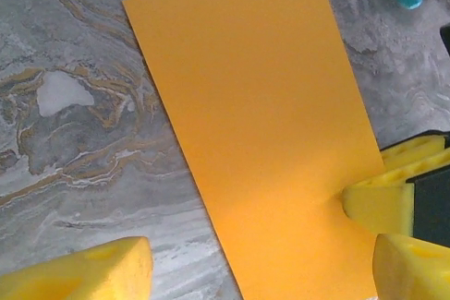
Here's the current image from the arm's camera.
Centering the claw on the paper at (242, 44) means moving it 9 mm to the left and 26 mm up.
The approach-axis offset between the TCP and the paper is 116 mm.
